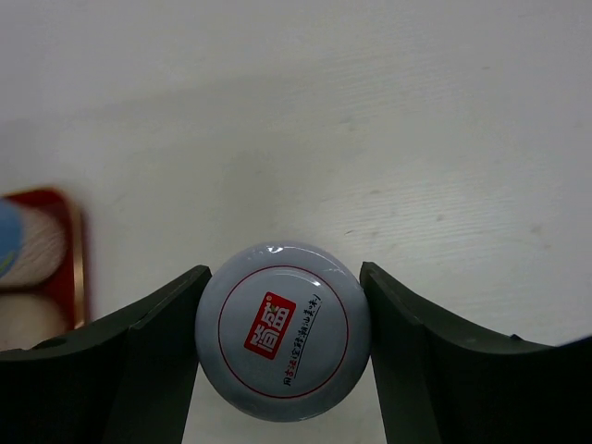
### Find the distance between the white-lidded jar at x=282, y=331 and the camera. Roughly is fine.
around 11 centimeters

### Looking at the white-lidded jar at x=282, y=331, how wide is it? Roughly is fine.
around 6 centimeters

